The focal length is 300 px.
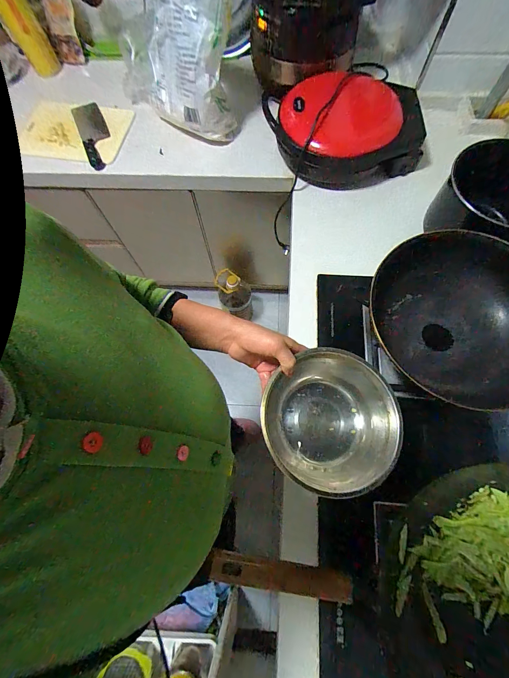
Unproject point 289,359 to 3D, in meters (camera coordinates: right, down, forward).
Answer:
(0.047, 0.027, 0.411)

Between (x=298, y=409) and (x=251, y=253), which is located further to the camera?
(x=251, y=253)

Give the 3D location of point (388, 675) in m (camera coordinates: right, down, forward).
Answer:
(0.195, 0.491, 0.445)

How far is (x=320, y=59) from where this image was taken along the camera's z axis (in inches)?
32.72

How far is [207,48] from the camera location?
70.4 cm

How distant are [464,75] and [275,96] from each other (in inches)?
20.20

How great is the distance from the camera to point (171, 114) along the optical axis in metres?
0.840

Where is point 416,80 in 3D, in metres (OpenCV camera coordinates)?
(0.454, -0.727, 0.855)

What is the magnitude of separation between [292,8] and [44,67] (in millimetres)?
838

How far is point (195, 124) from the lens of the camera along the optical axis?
819 mm

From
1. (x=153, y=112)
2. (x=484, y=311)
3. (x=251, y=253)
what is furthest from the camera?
(x=251, y=253)

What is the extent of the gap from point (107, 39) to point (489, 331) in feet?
4.648

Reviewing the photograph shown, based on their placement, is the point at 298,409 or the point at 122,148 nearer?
the point at 298,409

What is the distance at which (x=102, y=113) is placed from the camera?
93.3cm

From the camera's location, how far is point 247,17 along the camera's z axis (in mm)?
820

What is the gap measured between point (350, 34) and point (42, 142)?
0.889m

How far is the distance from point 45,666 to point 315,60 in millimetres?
1194

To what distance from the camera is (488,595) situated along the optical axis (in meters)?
0.436

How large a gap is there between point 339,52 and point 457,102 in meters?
0.353

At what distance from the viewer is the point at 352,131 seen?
74.4 centimetres

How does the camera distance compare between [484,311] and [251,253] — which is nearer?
[484,311]

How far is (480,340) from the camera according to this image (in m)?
0.557

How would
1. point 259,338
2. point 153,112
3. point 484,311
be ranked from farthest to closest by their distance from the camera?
point 153,112, point 484,311, point 259,338
